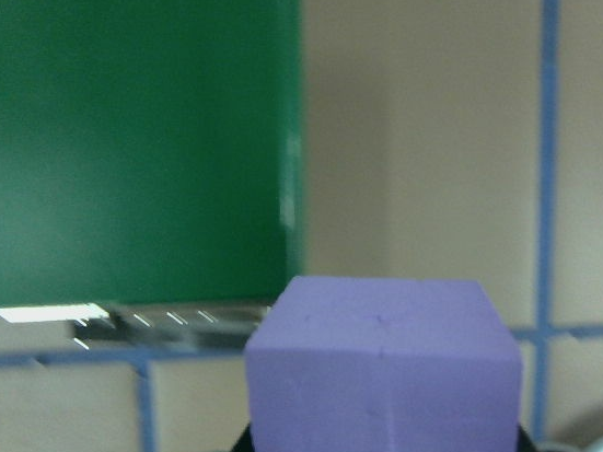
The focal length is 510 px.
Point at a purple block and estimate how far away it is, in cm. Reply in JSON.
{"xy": [383, 391], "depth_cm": 11.0}
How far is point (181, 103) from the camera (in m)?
0.21
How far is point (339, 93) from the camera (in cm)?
28.3
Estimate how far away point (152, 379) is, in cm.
30.2
